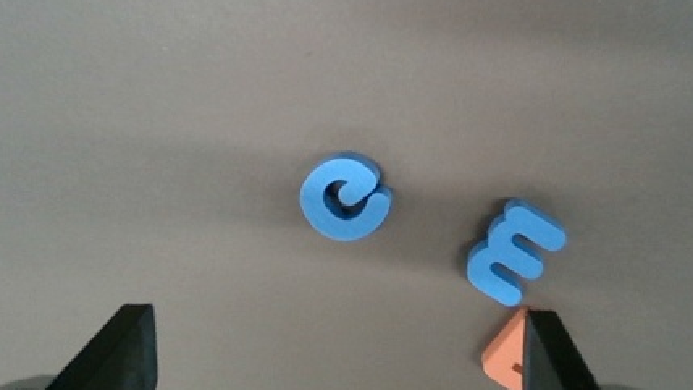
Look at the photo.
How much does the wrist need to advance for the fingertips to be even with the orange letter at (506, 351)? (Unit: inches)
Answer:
The approach depth from the fingertips to the orange letter at (506, 351) is about 2.9 in.
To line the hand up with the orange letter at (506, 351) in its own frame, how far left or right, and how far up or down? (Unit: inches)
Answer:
In the tool frame, pointing the fingers straight at the orange letter at (506, 351) calls for a shift of 2.3 in to the right and 1.6 in down.
